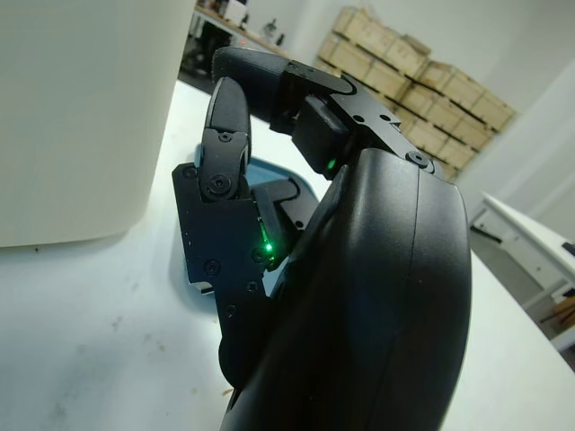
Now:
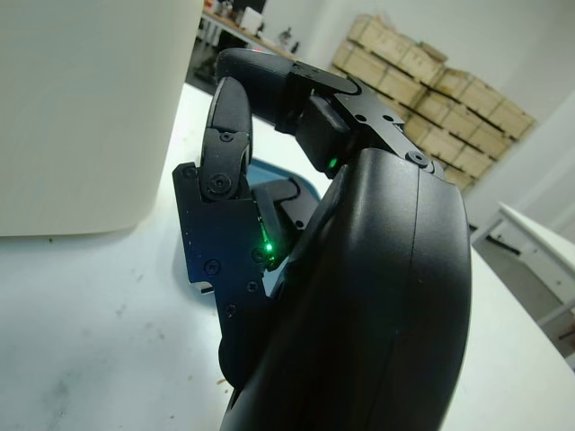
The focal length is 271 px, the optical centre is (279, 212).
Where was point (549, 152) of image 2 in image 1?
[529, 142]
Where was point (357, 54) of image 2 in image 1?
[342, 46]
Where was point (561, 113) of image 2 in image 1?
[540, 105]
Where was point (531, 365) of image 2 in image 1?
[521, 353]
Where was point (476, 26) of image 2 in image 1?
[459, 19]
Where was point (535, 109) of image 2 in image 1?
[516, 100]
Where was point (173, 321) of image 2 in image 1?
[172, 331]
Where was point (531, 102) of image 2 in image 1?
[512, 94]
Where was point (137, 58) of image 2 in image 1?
[127, 56]
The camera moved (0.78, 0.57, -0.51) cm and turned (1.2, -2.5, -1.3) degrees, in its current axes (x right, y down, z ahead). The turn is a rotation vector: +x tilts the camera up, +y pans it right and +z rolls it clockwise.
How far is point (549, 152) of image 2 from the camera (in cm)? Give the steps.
In image 1: (529, 142)
Lens distortion: too large to triangulate
Depth ≈ 264.6 cm
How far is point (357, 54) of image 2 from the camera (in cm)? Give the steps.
In image 1: (342, 46)
Lens distortion: small
Corrected for the turn = (342, 46) rotated by (-1.2, 2.5, 1.3) degrees = (357, 53)
Parallax in y = 53 − 54 = -1 px, too small to triangulate
Depth ≈ 242.3 cm
